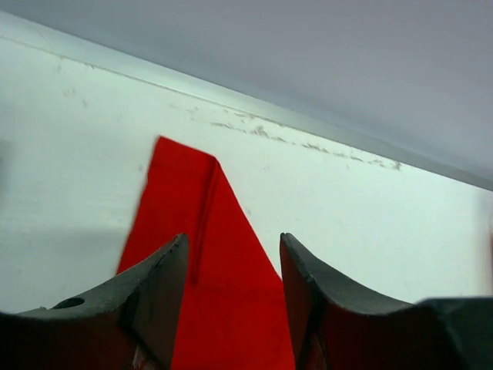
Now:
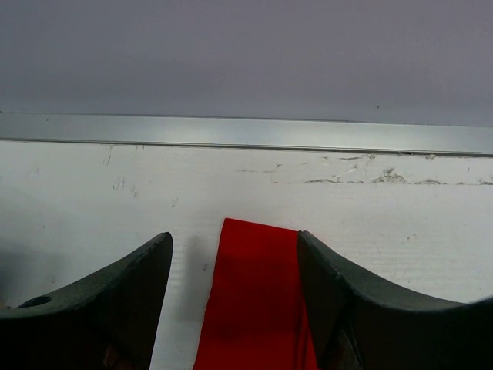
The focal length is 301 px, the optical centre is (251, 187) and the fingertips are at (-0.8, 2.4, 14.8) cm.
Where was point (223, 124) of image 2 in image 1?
[156, 68]
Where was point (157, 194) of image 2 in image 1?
[104, 109]
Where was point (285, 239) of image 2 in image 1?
[202, 159]
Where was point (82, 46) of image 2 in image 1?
out of view
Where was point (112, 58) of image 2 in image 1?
out of view
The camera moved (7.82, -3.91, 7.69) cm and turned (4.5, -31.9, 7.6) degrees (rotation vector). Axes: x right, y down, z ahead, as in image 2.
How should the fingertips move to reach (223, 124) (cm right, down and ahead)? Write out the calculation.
Match in image 1: (156, 68)
Lens distortion: small
With the camera's turn undone = (156, 68) rotated by (-4.5, 31.9, -7.6) degrees = (315, 100)
Parallax in x = 315 − 223 = 92 px
Pixels from centre = 315 − 251 = 64 px
Depth = (focal length × move right − pixels from centre × move ahead) / parallax = (301 × 7.82 − 64 × 7.69) / 92 = (2353.82 − 492.16) / 92 = 1861.66 / 92 = 20.2 cm
Right of the camera = (x − centre x) × depth / focal length = (223 − 251) × 20.2 / 301 = -1.9 cm
Down from the camera = (y − centre y) × depth / focal length = (124 − 187) × 20.2 / 301 = -4.2 cm
From the fingertips = (right, down, depth) − fingertips = (-1.9, -4.2, 20.2) − (-0.8, 2.4, 14.8) = (-1.1, -6.6, 5.4) cm
Between the fingers? no
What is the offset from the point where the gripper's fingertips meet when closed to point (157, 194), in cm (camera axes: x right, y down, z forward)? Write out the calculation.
Match in image 1: (104, 109)
Lens distortion: small
With the camera's turn undone = (104, 109) rotated by (-4.5, 31.9, -7.6) degrees = (276, 148)
Parallax in x = 276 − 157 = 119 px
Pixels from centre = 276 − 251 = 25 px
Depth = (focal length × move right − pixels from centre × move ahead) / parallax = (301 × 7.82 − 25 × 7.69) / 119 = (2353.82 − 192.25) / 119 = 2161.57 / 119 = 18.2 cm
Right of the camera = (x − centre x) × depth / focal length = (157 − 251) × 18.2 / 301 = -5.7 cm
Down from the camera = (y − centre y) × depth / focal length = (194 − 187) × 18.2 / 301 = 0.4 cm
From the fingertips = (right, down, depth) − fingertips = (-5.7, 0.4, 18.2) − (-0.8, 2.4, 14.8) = (-4.9, -2.0, 3.4) cm
Between the fingers? no
